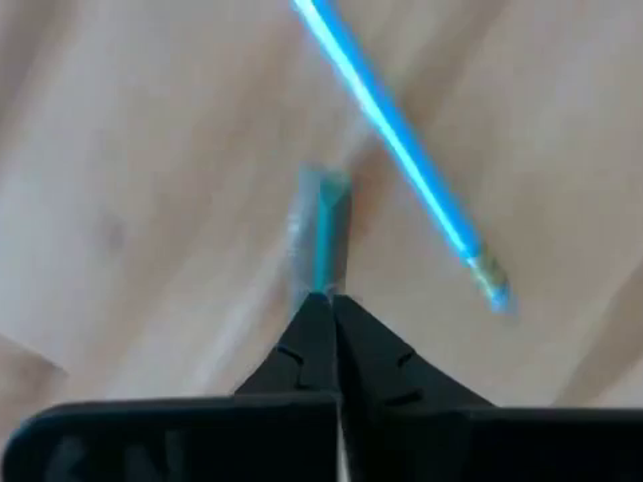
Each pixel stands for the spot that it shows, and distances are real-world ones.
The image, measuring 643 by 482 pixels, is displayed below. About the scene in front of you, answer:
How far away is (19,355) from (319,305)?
0.351 ft

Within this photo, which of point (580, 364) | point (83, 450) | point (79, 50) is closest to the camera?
point (83, 450)

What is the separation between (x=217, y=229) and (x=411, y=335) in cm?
7.0

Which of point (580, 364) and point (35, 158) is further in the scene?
point (580, 364)

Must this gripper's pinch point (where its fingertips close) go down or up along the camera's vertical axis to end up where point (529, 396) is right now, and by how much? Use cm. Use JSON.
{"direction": "down", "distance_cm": 3.2}

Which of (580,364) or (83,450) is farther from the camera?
(580,364)

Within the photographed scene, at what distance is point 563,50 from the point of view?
0.12 metres

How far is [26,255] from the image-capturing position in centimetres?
12.9

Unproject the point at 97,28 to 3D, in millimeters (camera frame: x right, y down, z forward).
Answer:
(-62, -59, 117)

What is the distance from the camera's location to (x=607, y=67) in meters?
0.13

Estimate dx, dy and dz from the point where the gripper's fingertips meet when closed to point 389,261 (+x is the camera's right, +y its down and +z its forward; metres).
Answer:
(0.016, -0.013, 0.025)

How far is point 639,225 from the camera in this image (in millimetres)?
137

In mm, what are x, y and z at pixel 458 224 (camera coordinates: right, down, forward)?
(40, -5, 129)

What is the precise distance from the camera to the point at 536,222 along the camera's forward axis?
0.14 m

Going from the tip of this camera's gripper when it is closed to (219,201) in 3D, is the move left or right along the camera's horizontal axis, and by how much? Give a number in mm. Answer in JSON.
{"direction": "left", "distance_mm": 36}

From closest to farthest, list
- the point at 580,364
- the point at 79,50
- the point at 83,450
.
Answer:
the point at 83,450
the point at 79,50
the point at 580,364

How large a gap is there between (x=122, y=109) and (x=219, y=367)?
3.33 inches

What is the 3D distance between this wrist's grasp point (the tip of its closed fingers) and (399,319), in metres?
0.04

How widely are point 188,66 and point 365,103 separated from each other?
0.05 meters

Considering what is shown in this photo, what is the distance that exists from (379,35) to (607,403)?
14.1cm

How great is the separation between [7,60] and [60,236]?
0.05 metres

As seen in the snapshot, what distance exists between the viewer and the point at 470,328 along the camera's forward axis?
0.14 m

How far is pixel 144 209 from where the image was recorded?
128 millimetres

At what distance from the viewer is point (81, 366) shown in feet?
0.45

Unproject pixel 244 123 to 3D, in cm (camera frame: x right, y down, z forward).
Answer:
(-2.2, -3.4, 12.4)

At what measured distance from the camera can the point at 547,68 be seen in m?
0.13
